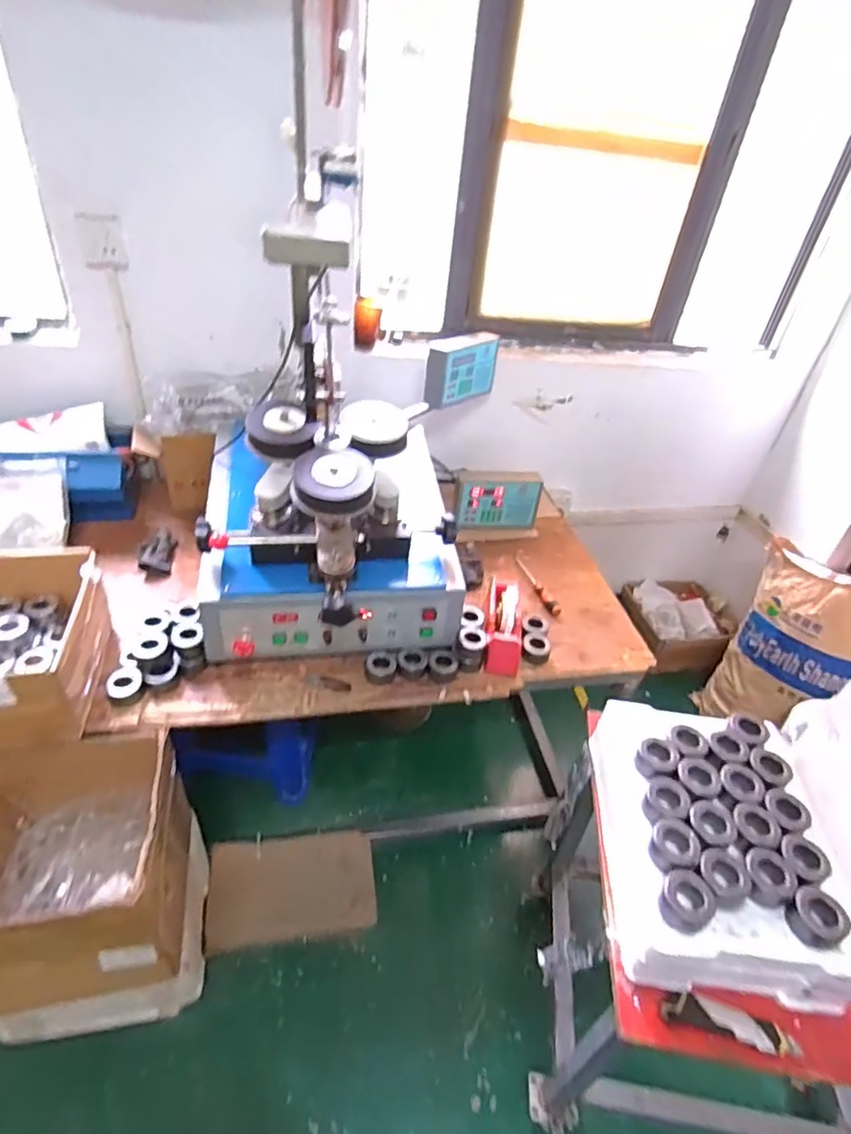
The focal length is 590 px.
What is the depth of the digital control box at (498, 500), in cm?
158.4
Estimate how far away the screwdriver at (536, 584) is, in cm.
143.3
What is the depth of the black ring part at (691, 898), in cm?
73.5
